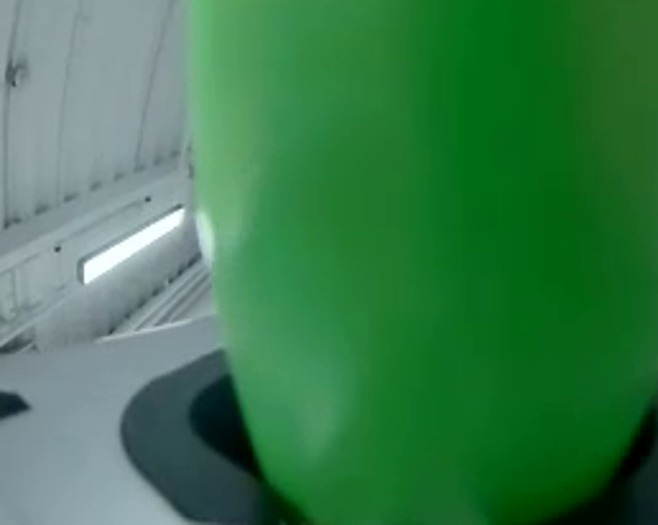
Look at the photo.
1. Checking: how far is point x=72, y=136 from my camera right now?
about 245 cm
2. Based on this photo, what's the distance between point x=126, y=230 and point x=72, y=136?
about 118 cm
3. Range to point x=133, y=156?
about 321 cm
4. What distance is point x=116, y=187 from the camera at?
about 311 cm
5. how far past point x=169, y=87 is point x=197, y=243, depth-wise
about 169 cm
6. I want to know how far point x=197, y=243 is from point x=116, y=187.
about 172 cm
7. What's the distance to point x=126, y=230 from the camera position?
about 351 cm
